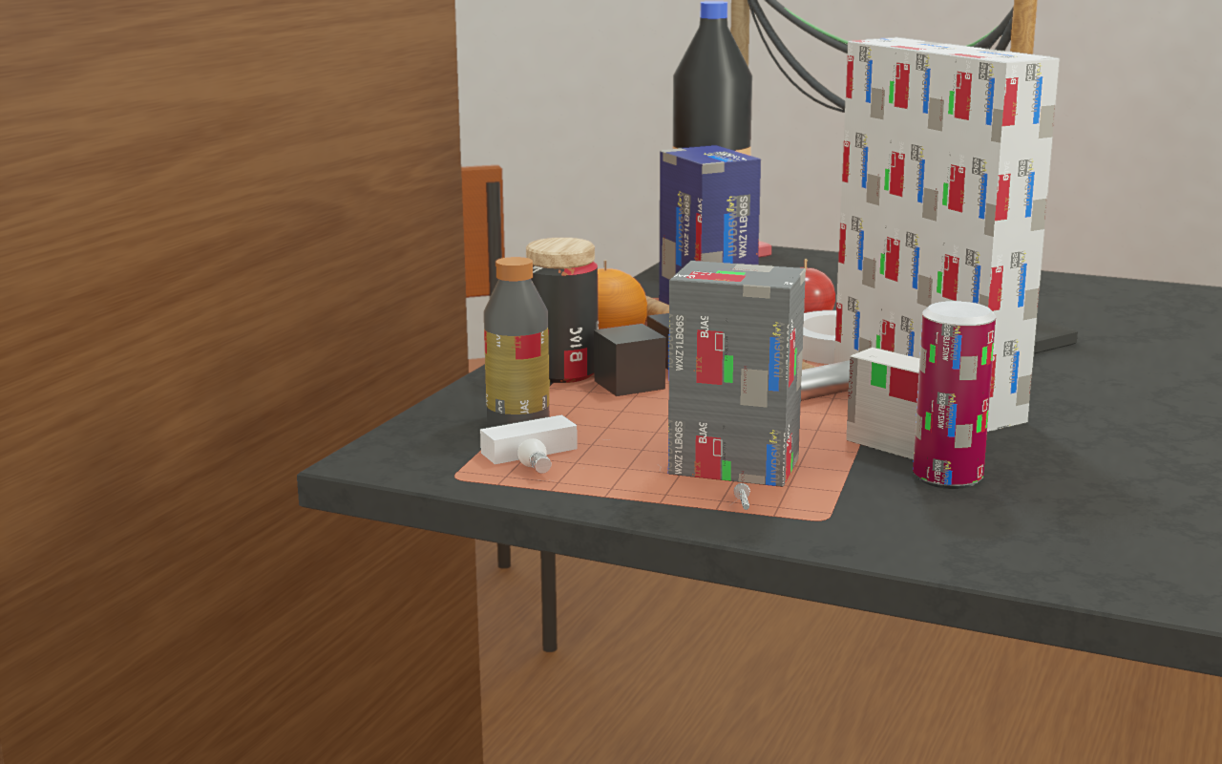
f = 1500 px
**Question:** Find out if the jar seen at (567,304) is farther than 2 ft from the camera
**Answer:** Yes.

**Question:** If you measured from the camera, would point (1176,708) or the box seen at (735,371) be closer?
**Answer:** box seen at (735,371)

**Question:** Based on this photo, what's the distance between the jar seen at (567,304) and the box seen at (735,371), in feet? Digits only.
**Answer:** 0.9

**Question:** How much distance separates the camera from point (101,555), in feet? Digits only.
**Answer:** 4.9

